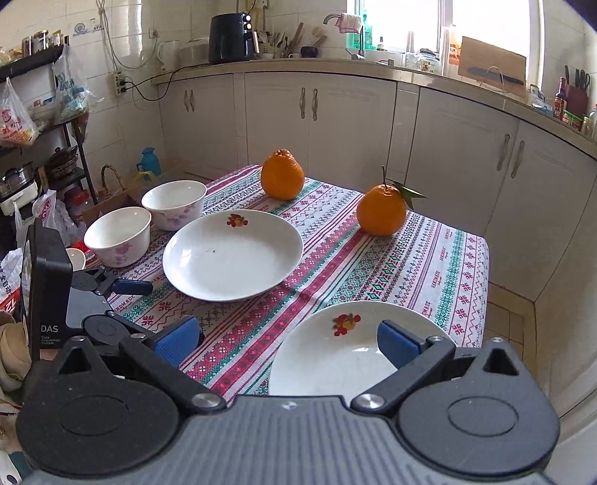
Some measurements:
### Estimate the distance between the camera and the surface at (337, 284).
Approx. 34.8 centimeters.

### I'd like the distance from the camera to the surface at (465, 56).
Approx. 86.2 centimeters.

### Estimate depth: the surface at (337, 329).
Approx. 26.7 centimeters.

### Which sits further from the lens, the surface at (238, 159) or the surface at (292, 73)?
The surface at (238, 159).

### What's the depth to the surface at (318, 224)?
Approx. 45.5 centimeters.

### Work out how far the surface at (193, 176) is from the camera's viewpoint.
Approx. 179.1 centimeters.

